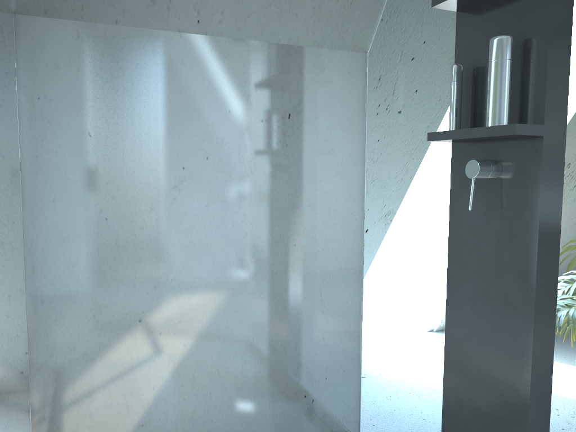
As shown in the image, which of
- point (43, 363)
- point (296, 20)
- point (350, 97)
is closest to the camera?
point (43, 363)

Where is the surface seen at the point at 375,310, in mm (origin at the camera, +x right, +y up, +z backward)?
(281, -302, -1600)

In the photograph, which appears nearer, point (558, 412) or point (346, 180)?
point (558, 412)

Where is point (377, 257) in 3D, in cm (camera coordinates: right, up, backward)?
(28, -13, -158)

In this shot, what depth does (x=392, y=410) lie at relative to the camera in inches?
60.2

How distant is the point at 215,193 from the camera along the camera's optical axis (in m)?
1.45

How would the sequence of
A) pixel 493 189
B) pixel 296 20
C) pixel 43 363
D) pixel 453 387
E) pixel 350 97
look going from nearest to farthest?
pixel 493 189 → pixel 453 387 → pixel 43 363 → pixel 296 20 → pixel 350 97

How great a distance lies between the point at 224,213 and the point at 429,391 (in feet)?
2.49

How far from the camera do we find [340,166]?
1.60 metres

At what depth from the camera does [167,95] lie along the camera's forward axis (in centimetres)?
137

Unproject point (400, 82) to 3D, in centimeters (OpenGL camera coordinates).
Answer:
(32, 38, -144)

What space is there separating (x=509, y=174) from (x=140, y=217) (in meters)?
0.93

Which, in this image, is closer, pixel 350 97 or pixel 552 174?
pixel 552 174

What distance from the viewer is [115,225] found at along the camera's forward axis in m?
1.35

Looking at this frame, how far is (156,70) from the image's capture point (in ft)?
4.45

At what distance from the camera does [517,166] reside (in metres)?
0.99

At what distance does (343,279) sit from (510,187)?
0.74 meters

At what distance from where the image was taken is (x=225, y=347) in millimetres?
1502

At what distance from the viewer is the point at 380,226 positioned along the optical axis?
156 centimetres

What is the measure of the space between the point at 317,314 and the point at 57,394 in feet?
2.56

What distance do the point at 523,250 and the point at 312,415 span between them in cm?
96

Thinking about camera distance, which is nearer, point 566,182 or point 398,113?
point 566,182

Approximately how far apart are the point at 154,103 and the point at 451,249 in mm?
865
